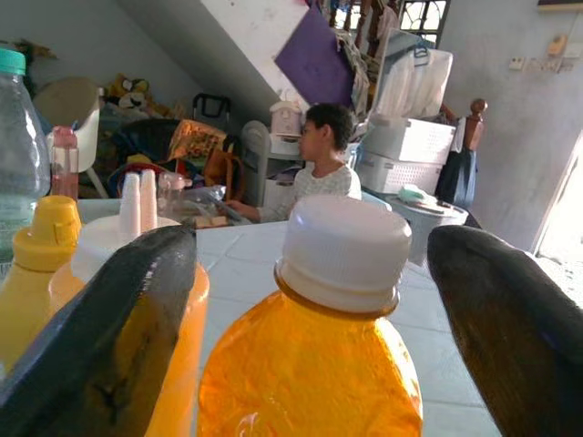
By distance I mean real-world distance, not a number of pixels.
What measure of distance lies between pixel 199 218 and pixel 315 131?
1.542 feet

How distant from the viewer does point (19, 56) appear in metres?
0.278

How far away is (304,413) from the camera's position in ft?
0.283

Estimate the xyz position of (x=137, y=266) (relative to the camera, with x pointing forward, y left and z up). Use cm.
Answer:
(7.0, 2.9, -1.0)

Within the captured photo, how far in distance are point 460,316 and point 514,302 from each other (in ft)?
0.058

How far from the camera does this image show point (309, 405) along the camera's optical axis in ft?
0.283

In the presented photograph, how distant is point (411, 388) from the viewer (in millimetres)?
94

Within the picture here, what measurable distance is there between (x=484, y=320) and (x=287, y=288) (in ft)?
0.136

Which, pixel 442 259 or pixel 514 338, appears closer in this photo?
pixel 514 338

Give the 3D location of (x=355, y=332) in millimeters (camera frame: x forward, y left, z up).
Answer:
(85, -15, -27)

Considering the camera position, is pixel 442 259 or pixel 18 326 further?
pixel 18 326

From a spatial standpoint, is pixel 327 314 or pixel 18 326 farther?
pixel 18 326

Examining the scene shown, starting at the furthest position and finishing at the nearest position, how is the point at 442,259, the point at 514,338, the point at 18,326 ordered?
the point at 18,326
the point at 442,259
the point at 514,338

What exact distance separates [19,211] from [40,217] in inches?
5.41

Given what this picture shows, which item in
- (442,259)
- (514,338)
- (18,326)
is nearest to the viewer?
(514,338)

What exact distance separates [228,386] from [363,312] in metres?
0.044

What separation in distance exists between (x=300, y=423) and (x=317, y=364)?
0.048 feet

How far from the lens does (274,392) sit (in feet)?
0.291

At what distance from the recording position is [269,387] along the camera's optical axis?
9.0 centimetres

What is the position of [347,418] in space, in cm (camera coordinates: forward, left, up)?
(8.6, -1.3, -4.8)

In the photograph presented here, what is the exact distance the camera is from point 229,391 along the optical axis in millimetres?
97

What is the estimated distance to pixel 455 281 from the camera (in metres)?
0.083

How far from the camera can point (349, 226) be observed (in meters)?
0.078
